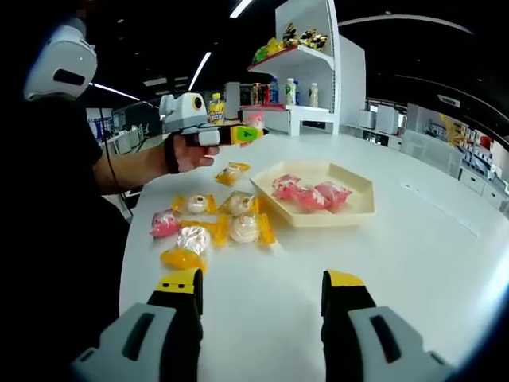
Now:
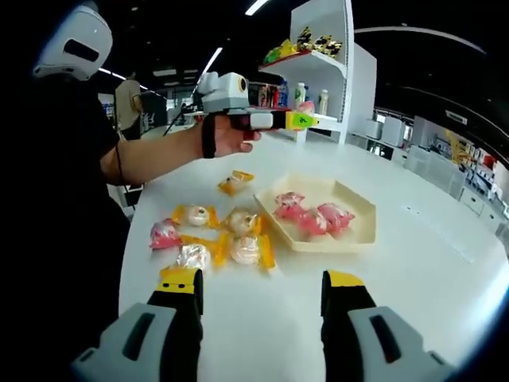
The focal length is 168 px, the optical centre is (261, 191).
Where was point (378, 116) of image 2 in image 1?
[371, 106]
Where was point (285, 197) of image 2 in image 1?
[282, 179]
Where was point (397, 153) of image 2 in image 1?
[392, 140]
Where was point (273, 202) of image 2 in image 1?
[270, 186]
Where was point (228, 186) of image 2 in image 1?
[225, 176]
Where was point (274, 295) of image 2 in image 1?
[276, 269]
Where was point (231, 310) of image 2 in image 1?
[233, 287]
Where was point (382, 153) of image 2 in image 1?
[378, 142]
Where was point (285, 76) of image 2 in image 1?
[274, 73]
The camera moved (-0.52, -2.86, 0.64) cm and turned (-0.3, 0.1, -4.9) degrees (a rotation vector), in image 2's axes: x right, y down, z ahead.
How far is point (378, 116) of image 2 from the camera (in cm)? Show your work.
Same point in image 1: (371, 106)
Lens distortion: too large to triangulate
Depth ~ 406.3 cm
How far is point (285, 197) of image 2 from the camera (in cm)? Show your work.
Same point in image 1: (282, 179)
Lens distortion: small
With the camera's turn undone = (282, 179) rotated by (0.3, -0.1, 4.9) degrees = (283, 180)
Shift in y = 180 - 197 = -17 px
Pixels from centre = 180 - 191 = -11 px
Depth = (focal length * move down - pixels from centre * move ahead) / shift = (168 * (-2.86) - (-11) * 0.64) / (-17) = (-480.48 - (-7.04)) / (-17) = -473.44 / (-17) = 27.8 cm
